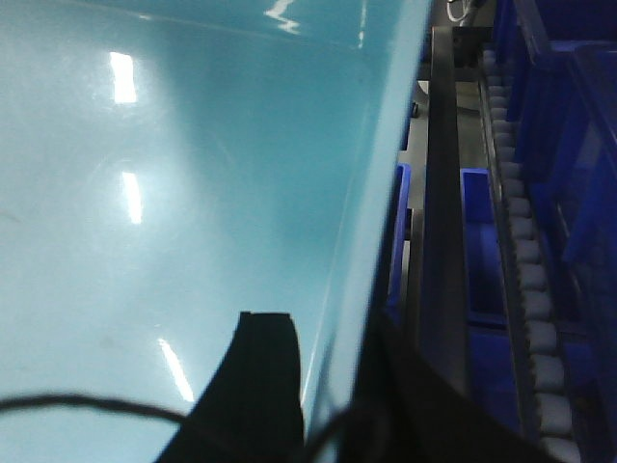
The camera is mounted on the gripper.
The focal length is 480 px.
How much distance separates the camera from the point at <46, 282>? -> ~200 millimetres
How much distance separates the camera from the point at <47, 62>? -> ~217 millimetres
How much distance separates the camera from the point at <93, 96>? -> ~218 millimetres
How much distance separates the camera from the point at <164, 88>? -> ~219 millimetres
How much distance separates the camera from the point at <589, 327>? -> ~402 millimetres
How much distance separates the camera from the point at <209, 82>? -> ~221 millimetres
